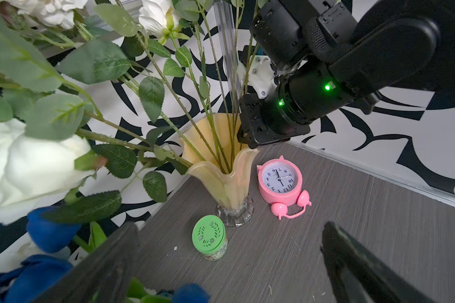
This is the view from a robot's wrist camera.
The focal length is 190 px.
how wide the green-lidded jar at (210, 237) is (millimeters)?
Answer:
Approximately 67 mm
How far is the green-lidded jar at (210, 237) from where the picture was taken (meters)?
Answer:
Approximately 0.382 m
